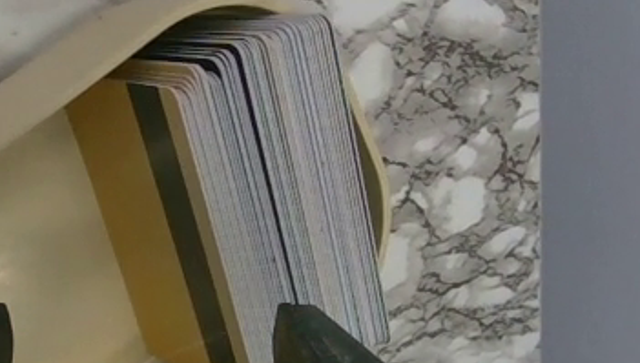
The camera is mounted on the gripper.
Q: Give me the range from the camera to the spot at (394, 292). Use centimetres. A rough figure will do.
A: Roughly 29 centimetres
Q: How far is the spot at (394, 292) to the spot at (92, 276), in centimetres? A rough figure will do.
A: Roughly 12 centimetres
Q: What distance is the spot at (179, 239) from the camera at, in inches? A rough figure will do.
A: Roughly 7 inches
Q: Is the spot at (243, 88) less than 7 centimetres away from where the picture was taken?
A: No
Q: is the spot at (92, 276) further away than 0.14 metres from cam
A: Yes
